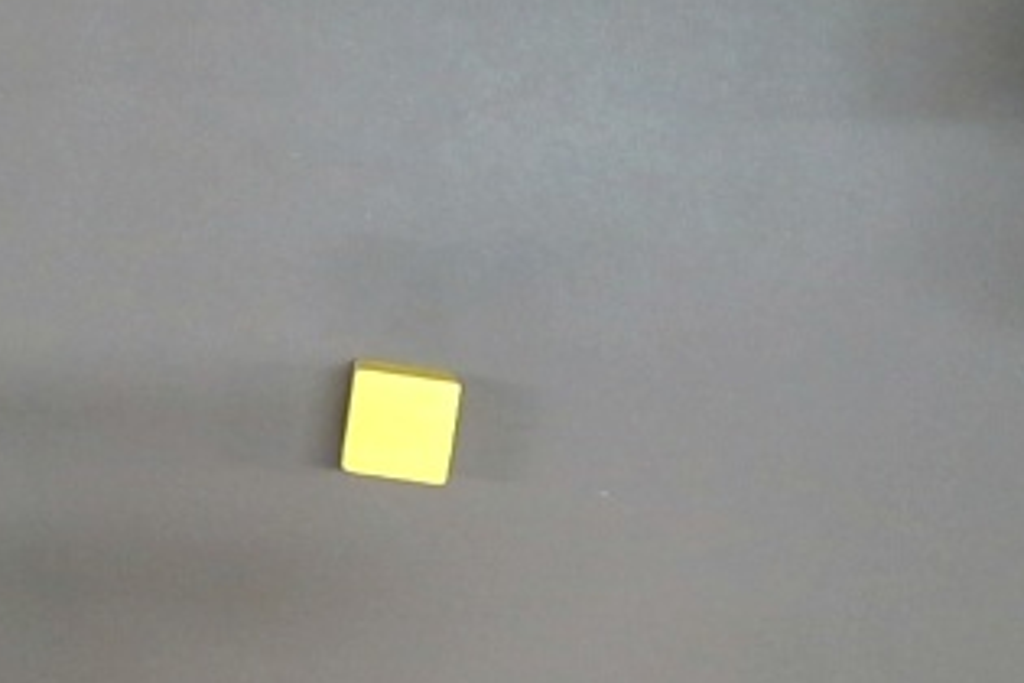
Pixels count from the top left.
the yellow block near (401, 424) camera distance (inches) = 23.2
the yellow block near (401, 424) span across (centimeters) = 5.5
